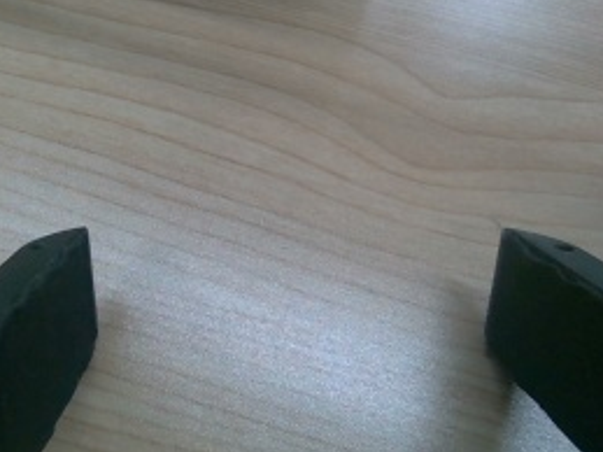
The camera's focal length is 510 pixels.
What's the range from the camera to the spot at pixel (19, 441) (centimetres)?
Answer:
about 6.2 cm
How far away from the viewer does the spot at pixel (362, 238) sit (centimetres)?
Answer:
about 11.6 cm
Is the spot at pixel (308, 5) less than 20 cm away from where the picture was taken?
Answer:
yes
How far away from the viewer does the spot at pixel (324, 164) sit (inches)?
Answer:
about 4.9 in
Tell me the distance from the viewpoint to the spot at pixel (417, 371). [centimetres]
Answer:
about 10.3 cm
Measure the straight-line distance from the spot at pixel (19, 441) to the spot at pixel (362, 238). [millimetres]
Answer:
about 78 mm
